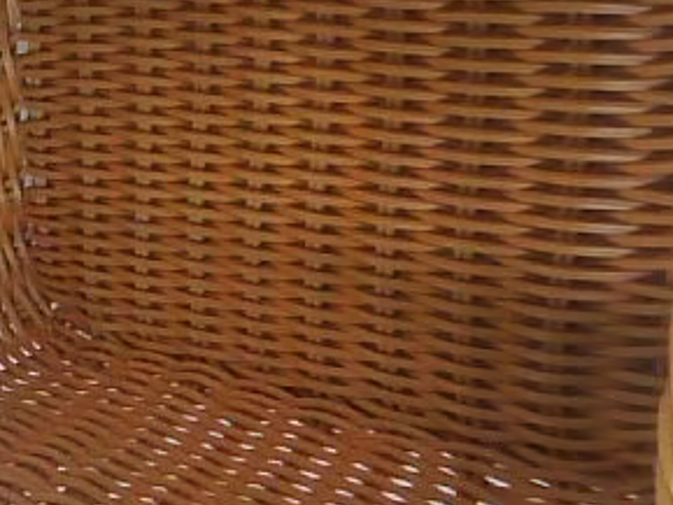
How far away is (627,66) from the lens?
269 millimetres

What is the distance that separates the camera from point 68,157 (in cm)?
36.8

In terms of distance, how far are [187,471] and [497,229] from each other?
10.1 centimetres

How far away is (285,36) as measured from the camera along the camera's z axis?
31.7cm

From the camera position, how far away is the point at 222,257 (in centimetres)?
34.0

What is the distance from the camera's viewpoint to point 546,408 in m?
0.289

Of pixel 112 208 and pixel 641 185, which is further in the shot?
pixel 112 208

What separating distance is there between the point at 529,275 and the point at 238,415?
0.092 m

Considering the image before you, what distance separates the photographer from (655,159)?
0.880 feet

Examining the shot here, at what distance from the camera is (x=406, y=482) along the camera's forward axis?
29.7 centimetres

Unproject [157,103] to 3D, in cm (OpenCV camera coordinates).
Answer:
(-5.2, -4.3, 34.4)

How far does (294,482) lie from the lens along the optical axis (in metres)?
0.301

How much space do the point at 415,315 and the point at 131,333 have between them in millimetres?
102

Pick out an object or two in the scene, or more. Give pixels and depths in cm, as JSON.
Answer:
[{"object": "basket", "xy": [392, 150], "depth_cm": 30.4}]

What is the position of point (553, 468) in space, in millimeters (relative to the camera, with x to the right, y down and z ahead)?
(51, 52, 290)

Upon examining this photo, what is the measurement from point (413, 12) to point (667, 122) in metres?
0.068

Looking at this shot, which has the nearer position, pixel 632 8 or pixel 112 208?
pixel 632 8
